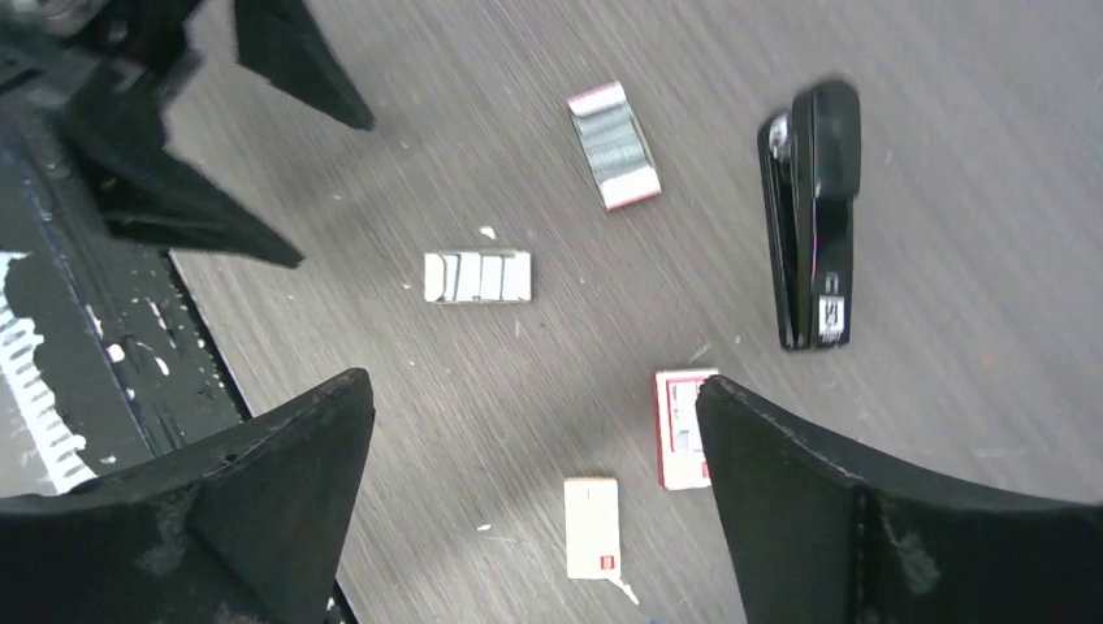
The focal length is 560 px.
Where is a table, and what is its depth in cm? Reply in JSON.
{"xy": [989, 117], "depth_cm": 35.1}
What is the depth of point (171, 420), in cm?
36.1
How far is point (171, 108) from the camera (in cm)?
38.4
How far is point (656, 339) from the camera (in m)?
0.349
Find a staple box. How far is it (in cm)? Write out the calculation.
Location: (614, 146)
Endpoints: (594, 90), (635, 201)
Apparent size = sqrt((635 - 594)^2 + (201 - 90)^2) = 118 px
Real size ≈ 7.5 cm
Distance from the camera = focal length * real size / apparent size = 560 * 7.5 / 118 = 35.6 cm
